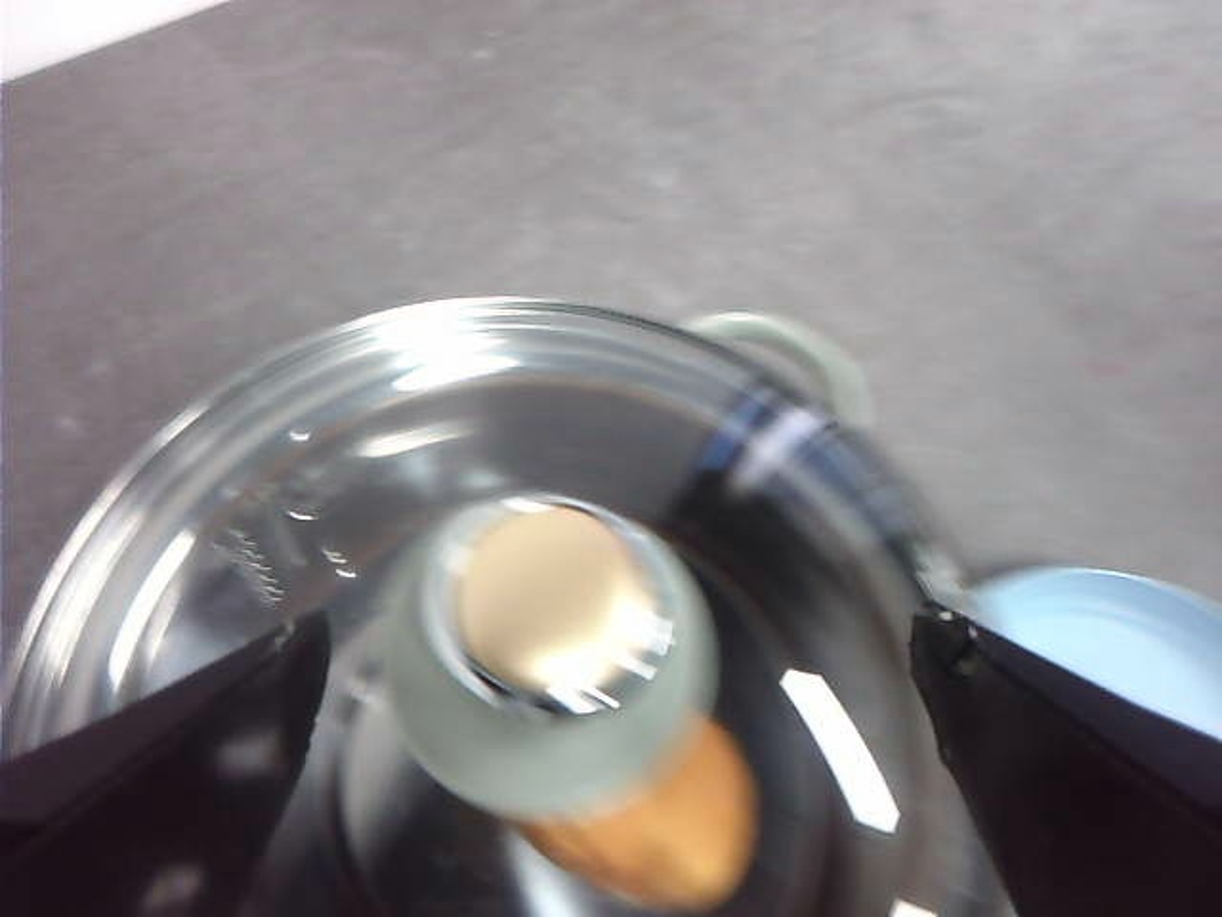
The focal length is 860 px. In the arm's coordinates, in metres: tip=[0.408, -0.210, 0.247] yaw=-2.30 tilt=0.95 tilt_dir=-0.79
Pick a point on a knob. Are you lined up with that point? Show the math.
Knob: pixel (556, 642)
Where the gripper would land, going straight down: (600, 752)
Error right in the picture ≈ -0.011 m
Error up in the picture ≈ 0.014 m
Picture right, in the arm's axes = (cos(yaw), sin(yaw)) = (cos(-2.30), sin(-2.30)) = (-0.666, -0.746)
Picture up, in the arm's axes = (-sin(yaw), cos(yaw)) = (0.746, -0.666)
Move = error right × picture right + error up × picture up = -0.011 × (-0.666, -0.746) + 0.014 × (0.746, -0.666) = (0.018, -0.001) m
Goal = tip + move = (0.408, -0.210) + (0.018, -0.001) = (0.426, -0.211) m
Distance to move = √(0.018² + (-0.001)²) = 0.018 m
Lined up (within 0.02 m)? 0.018 < 0.02, so yes
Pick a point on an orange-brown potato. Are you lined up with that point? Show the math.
Orange-brown potato: pixel (657, 839)
Where the gripper would land, going straight down: (600, 752)
Error right in the picture ≈ 0.020 m
Error up in the picture ≈ -0.005 m
Picture right, in the arm's axes = (cos(yaw), sin(yaw)) = (cos(-2.30), sin(-2.30)) = (-0.666, -0.746)
Picture up, in the arm's axes = (-sin(yaw), cos(yaw)) = (0.746, -0.666)
Move = error right × picture right + error up × picture up = 0.020 × (-0.666, -0.746) + (-0.005) × (0.746, -0.666) = (-0.017, -0.012) m
Goal = tip + move = (0.408, -0.210) + (-0.017, -0.012) = (0.391, -0.222) m
Distance to move = √((-0.017)² + (-0.012)²) = 0.021 m
Lined up (within 0.02 m)? 0.021 ≥ 0.02, so no
